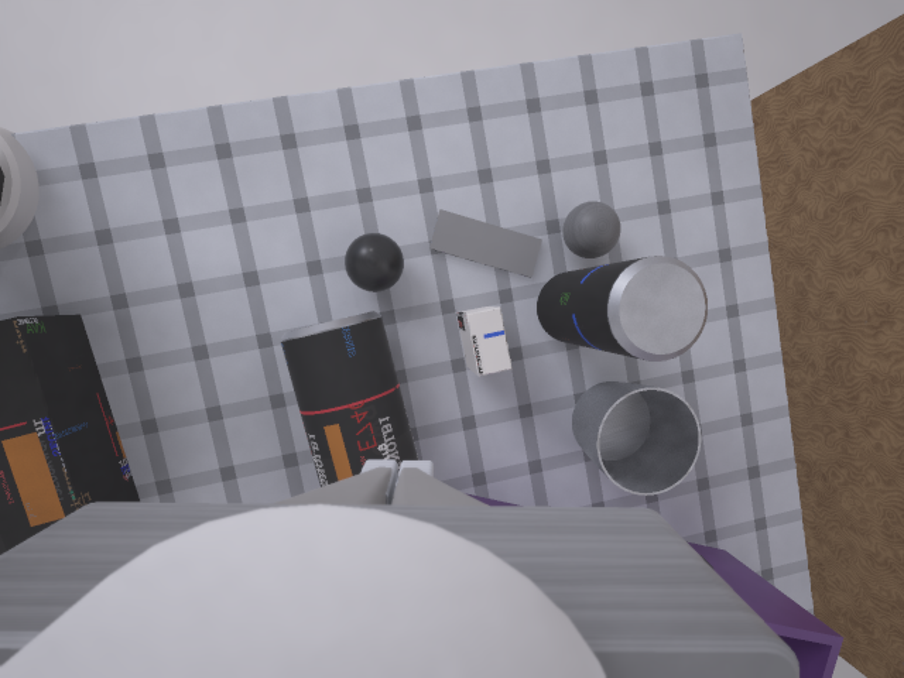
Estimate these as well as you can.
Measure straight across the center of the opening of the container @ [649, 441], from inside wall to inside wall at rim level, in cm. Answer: 7
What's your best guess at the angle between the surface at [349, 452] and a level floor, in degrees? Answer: 9
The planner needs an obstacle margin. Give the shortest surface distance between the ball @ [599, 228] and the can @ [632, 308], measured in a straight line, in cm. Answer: 1
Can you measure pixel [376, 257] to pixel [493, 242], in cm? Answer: 9
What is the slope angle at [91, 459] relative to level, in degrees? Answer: 90
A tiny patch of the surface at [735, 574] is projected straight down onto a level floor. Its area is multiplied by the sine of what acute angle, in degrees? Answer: 0
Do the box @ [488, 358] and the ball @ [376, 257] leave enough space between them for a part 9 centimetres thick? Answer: no
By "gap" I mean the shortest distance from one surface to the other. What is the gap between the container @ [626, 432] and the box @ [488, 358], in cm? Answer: 7
